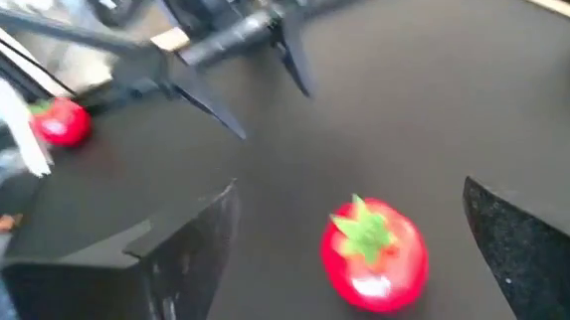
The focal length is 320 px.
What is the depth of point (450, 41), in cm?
40.4
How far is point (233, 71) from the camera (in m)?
0.515
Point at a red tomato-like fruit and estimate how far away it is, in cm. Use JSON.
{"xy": [373, 245], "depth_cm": 19.1}
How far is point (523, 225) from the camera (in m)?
0.075
